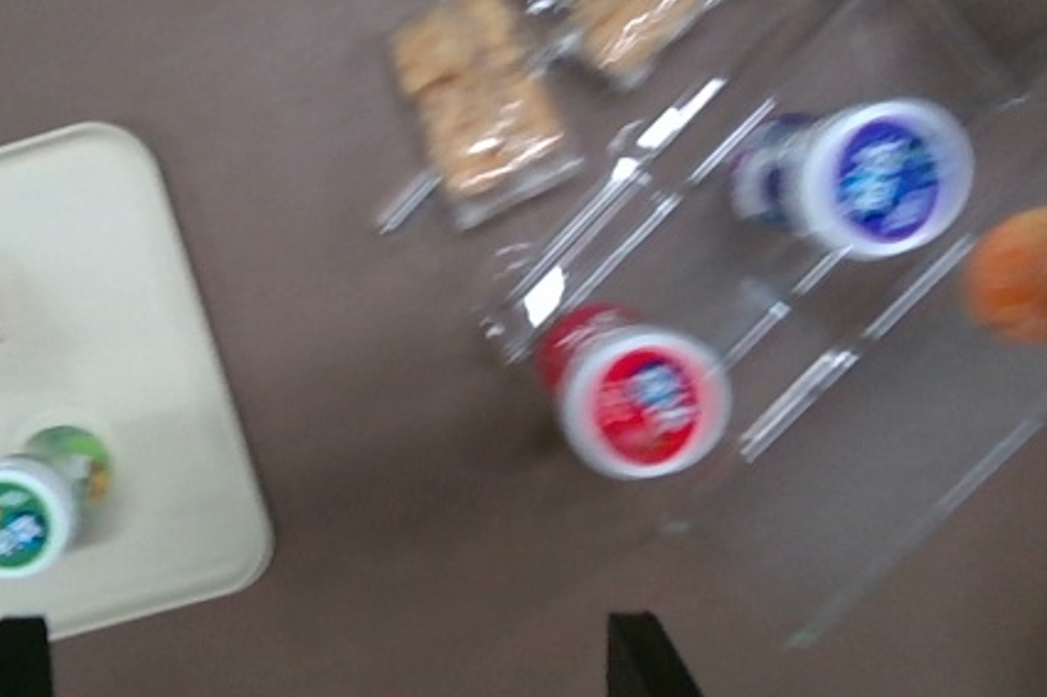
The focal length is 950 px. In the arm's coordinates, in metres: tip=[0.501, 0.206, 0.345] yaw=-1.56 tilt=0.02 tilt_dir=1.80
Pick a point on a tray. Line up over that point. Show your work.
Tray: at (168, 323)
Spot straight below the gripper: (393, 306)
Offset right in the picture ≈ -0.122 m
Offset up in the picture ≈ -0.006 m
Picture right, in the arm's axes = (cos(yaw), sin(yaw)) = (cos(-1.56), sin(-1.56)) = (0.011, -1.000)
Picture up, in the arm's axes = (-sin(yaw), cos(yaw)) = (1.000, 0.011)
Move = offset right * picture right + offset up * picture up = -0.122 * (0.011, -1.000) + (-0.006) * (1.000, 0.011) = (-0.007, 0.122) m
Goal = tip + move = (0.501, 0.206) + (-0.007, 0.122) = (0.494, 0.328) m
Distance to move = sqrt((-0.007)^2 + 0.122^2) = 0.122 m
Lined up before moving (within 0.02 m)? 0.122 >= 0.02, so no
